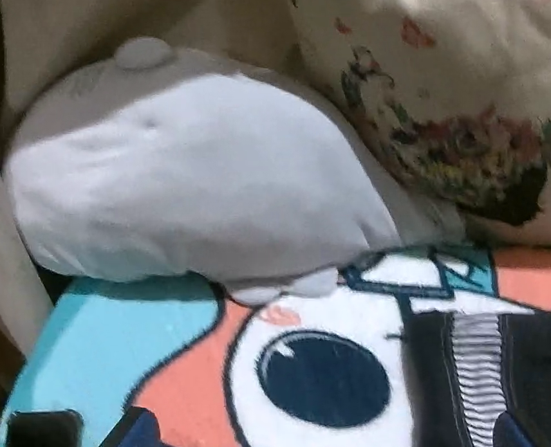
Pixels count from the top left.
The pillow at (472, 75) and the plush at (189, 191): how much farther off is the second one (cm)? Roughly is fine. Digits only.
5
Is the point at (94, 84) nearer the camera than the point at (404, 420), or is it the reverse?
point at (404, 420)
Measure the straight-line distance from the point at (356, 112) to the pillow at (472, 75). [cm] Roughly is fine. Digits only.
11
